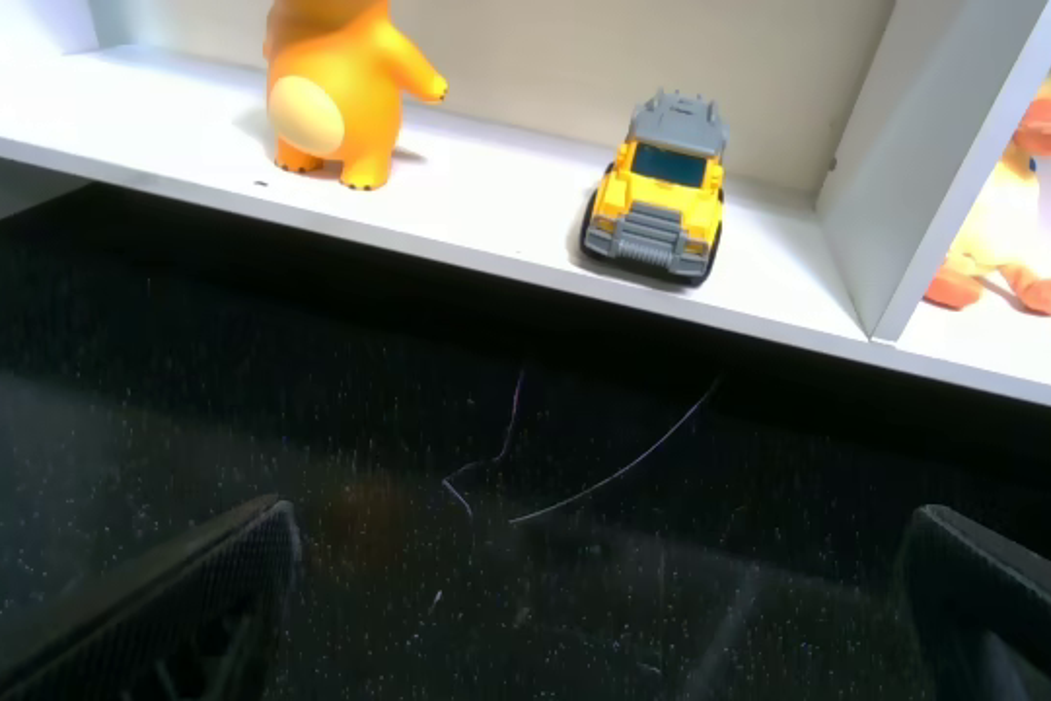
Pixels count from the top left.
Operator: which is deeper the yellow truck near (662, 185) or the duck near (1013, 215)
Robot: The duck
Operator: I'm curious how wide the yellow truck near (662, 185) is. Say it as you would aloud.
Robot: Five centimetres
